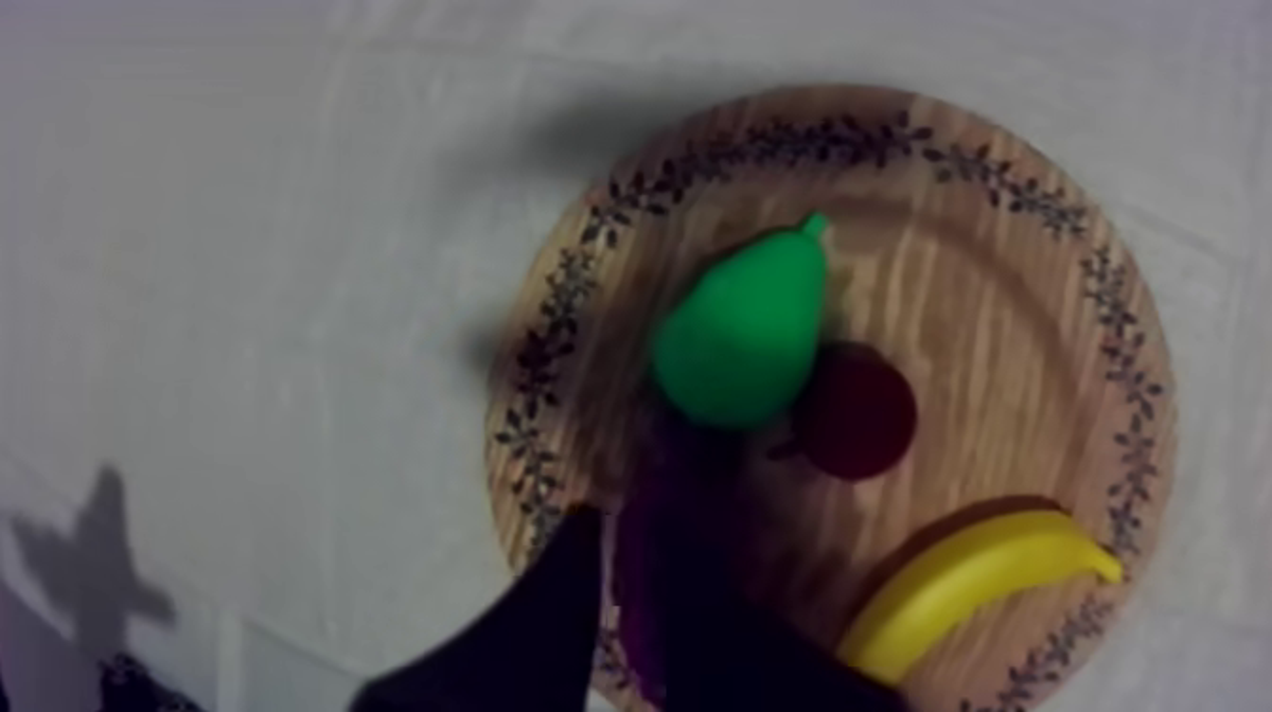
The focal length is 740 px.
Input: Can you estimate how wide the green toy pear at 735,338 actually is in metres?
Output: The green toy pear at 735,338 has a width of 0.052 metres.
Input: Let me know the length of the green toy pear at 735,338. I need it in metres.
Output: End to end, the green toy pear at 735,338 spans about 0.081 metres.
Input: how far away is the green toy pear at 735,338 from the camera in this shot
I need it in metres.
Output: By my estimate, the green toy pear at 735,338 is 0.260 metres from the camera.
